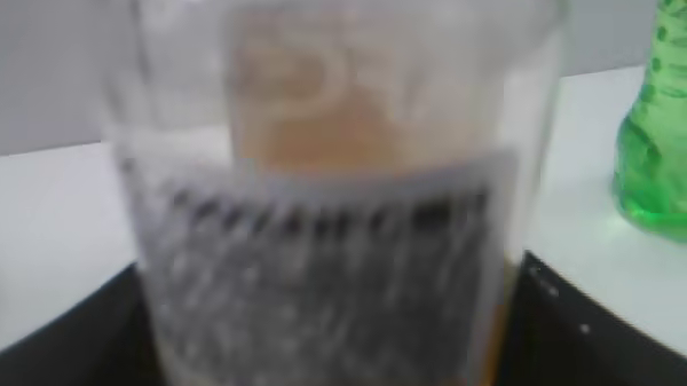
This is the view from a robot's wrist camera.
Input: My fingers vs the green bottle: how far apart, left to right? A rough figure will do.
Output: right 5 inches
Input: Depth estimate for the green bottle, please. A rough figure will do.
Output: approximately 8 inches
